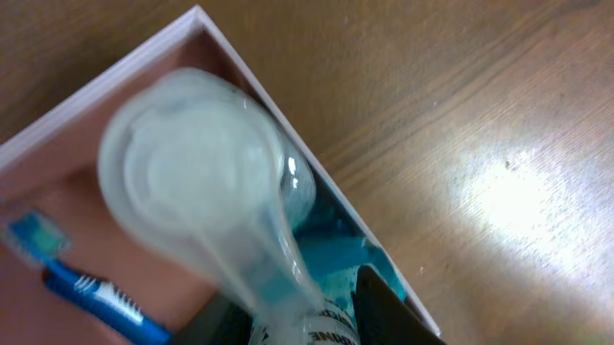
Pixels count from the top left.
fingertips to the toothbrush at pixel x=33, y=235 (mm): 211
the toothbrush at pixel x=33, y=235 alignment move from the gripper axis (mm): left 181, down 55
